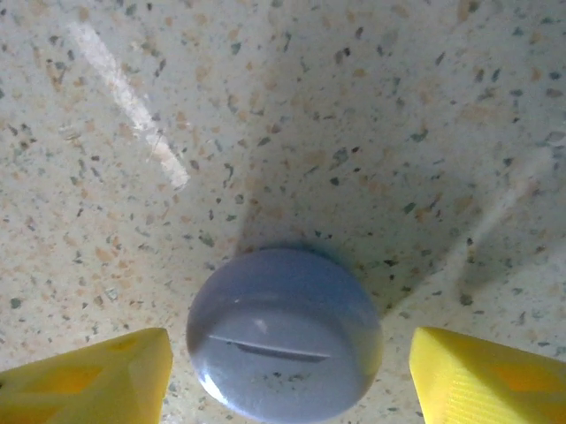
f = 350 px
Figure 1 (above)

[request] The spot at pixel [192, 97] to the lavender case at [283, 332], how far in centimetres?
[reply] 5.7cm.
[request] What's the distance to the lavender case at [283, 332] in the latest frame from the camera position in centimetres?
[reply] 7.7cm.
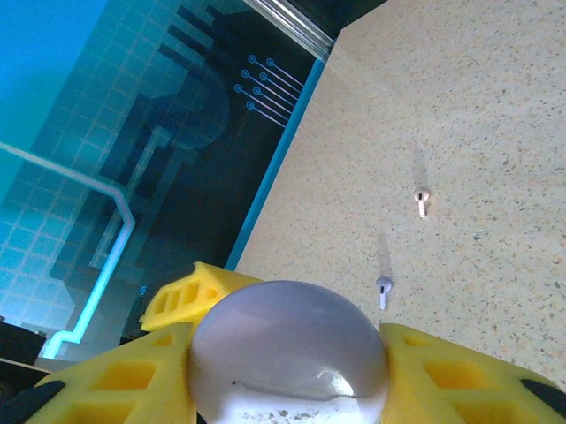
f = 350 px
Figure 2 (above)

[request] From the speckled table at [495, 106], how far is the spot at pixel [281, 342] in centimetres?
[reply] 36.6cm.
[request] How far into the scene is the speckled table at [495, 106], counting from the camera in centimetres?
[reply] 33.9cm.
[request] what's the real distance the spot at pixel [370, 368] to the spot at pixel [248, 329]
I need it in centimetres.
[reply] 2.7cm.
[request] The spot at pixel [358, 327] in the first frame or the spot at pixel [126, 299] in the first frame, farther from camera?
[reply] The spot at pixel [126, 299] in the first frame.
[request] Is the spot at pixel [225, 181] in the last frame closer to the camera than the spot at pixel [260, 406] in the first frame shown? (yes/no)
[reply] No.
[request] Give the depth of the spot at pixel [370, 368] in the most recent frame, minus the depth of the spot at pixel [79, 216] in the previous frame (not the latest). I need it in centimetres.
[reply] -2.4cm.
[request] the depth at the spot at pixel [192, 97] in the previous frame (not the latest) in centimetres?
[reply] 8.0cm.
